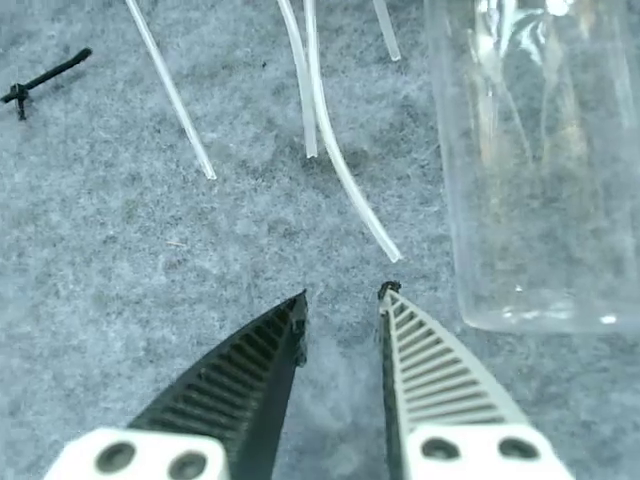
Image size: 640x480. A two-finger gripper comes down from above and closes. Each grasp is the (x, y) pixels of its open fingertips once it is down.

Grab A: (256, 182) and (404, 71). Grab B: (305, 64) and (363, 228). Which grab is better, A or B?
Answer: A

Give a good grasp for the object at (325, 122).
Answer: [[294, 160], [376, 122]]

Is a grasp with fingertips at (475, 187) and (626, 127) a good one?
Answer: No

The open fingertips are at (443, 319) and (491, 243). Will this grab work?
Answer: No

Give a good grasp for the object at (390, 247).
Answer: [[349, 263], [430, 218]]

